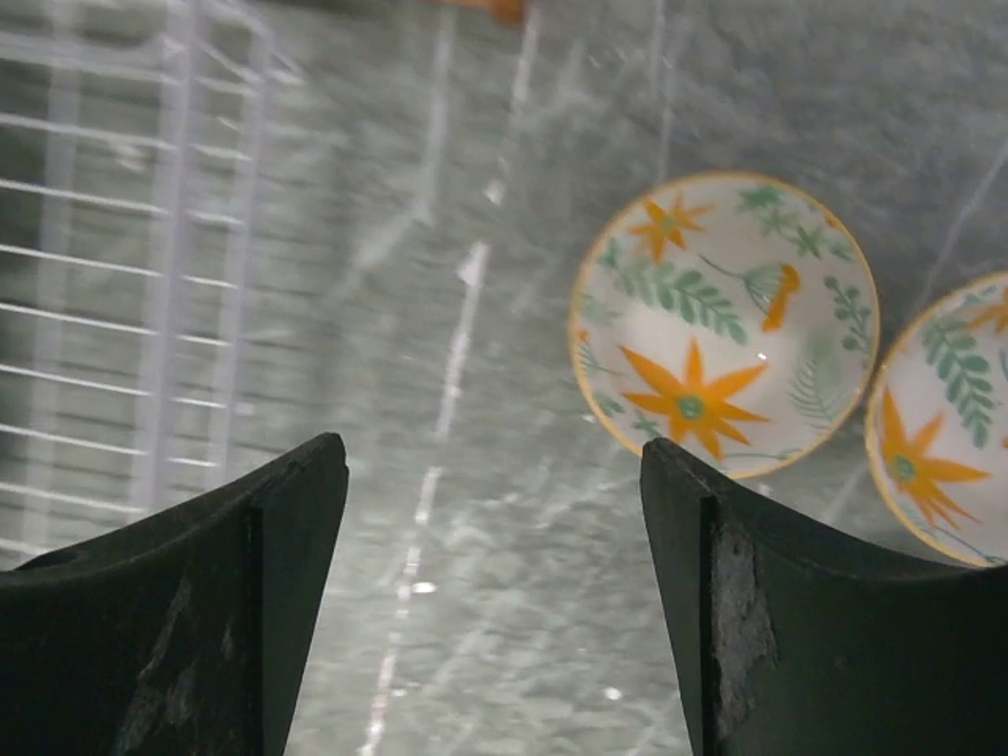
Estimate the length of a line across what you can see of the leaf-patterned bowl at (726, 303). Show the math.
True span ≈ 12.2 cm
Edge pixels: (577, 283), (873, 358)
Span in pixels = sqrt((873 - 577)^2 + (358 - 283)^2) = 305 px
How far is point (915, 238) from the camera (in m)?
0.29
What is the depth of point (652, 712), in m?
0.32
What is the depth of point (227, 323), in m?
0.31
